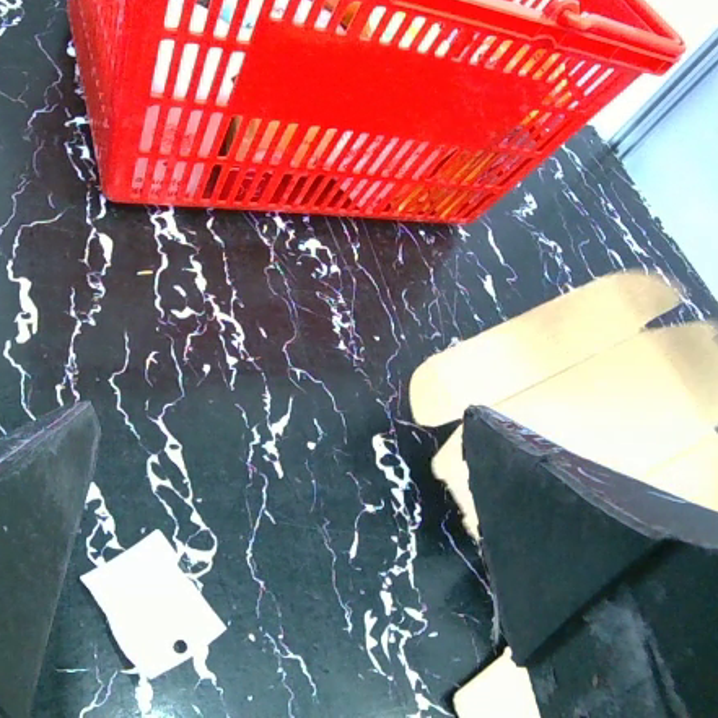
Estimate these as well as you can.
Q: Relative to the small white tag at (160, 619), is a rightward gripper move in the camera view a move away from or toward it?
A) toward
B) away from
A: B) away from
Q: Suppose a toy car drives from the small white tag at (160, 619) straight to the photo's left side. Does it have to cross the middle of the photo?
A) no
B) yes
A: A) no
